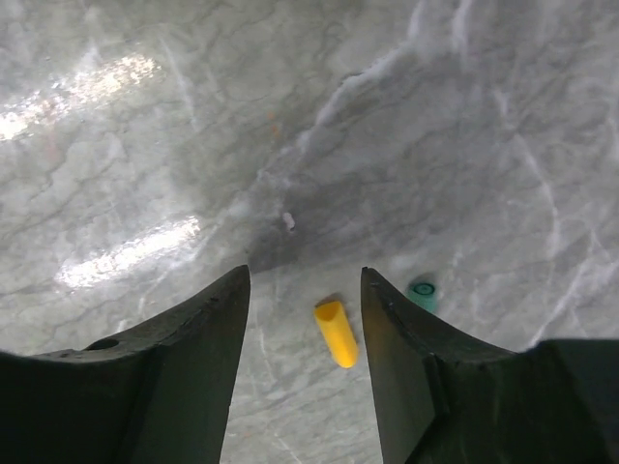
<question>what depth is the surface at (530, 283) at
[1] 1465 millimetres [2] 726 millimetres [3] 179 millimetres [4] 360 millimetres</question>
<answer>3</answer>
<question>Does the camera see the surface at (108, 275) from a shorter distance than the surface at (44, 64)?
[1] Yes [2] No</question>
<answer>2</answer>
<question>How far away does the surface at (72, 228) sit from the point where this was shot?
[1] 141 millimetres [2] 58 millimetres [3] 90 millimetres [4] 218 millimetres</question>
<answer>1</answer>
<question>Given the surface at (204, 372) and the surface at (13, 302), return the one farther from the camera.
[1] the surface at (204, 372) [2] the surface at (13, 302)</question>
<answer>2</answer>
<question>camera to the surface at (325, 327) distance pls
[1] 354 millimetres [2] 163 millimetres [3] 241 millimetres</question>
<answer>2</answer>
